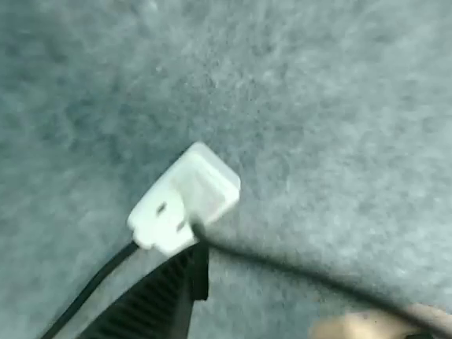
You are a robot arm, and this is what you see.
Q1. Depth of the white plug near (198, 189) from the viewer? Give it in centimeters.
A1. It's roughly 16.5 centimeters from the lens.

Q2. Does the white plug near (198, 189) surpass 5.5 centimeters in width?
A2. no

